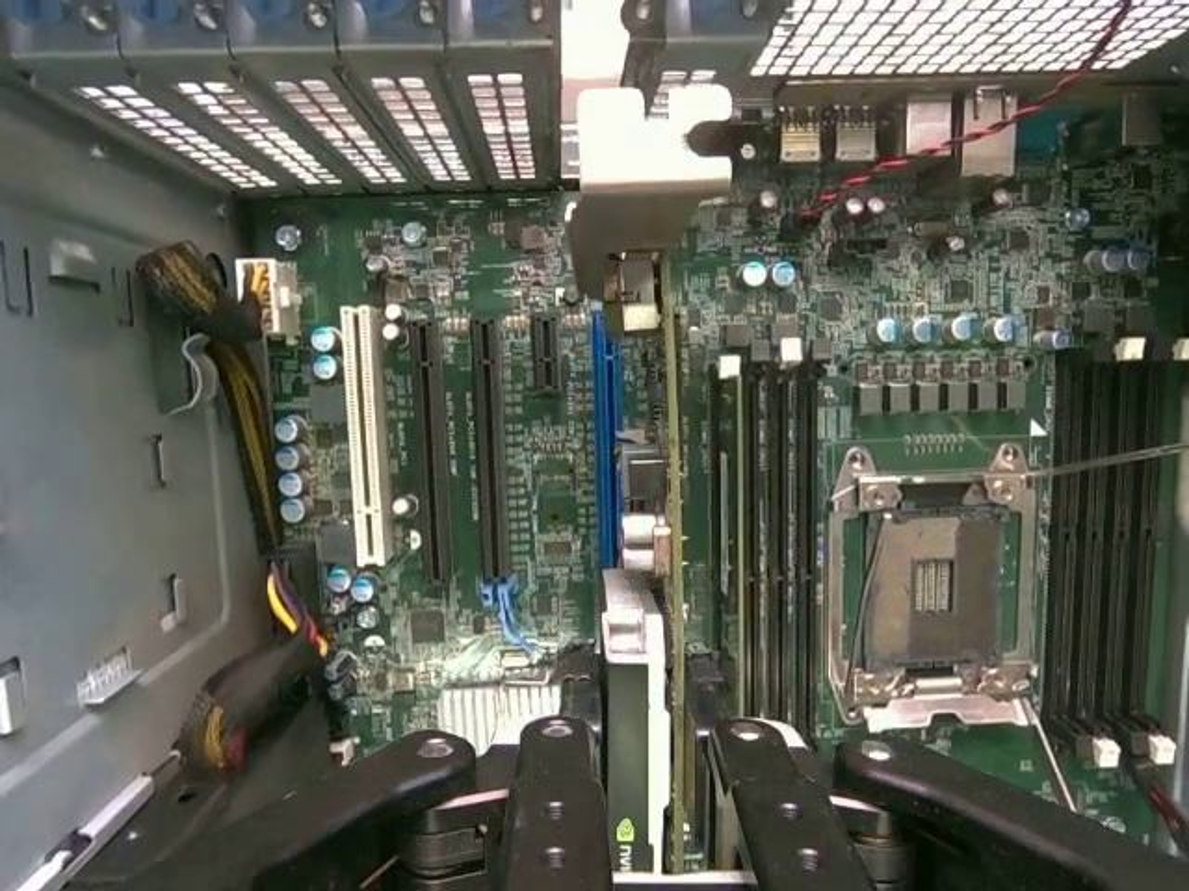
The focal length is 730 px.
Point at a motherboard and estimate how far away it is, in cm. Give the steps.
Location: (888, 366)
Endpoints: (277, 453), (1172, 495)
Apparent size = sqrt((1172 - 277)**2 + (495 - 453)**2) = 896 px
True size ~ 32.0 cm
Depth = focal length * true size / apparent size = 730 * 32.0 / 896 = 26.1 cm
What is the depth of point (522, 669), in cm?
26.2
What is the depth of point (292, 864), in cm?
7.7
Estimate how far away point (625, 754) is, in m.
0.13
